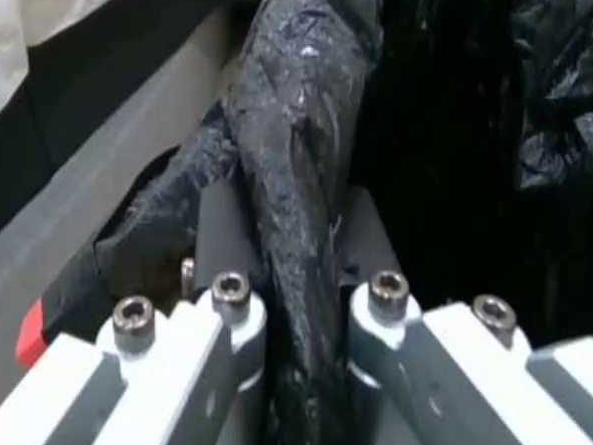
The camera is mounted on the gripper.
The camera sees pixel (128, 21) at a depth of 64.7 cm.
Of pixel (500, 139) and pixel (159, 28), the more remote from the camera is pixel (159, 28).
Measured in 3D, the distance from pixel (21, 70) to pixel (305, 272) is 43.1 cm.
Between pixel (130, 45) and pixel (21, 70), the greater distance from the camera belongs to pixel (130, 45).
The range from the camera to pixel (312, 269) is 10.0 cm.
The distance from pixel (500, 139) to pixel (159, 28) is 63.6 cm.
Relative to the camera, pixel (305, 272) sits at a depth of 9.9 cm.
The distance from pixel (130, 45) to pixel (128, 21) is 2.5 cm.
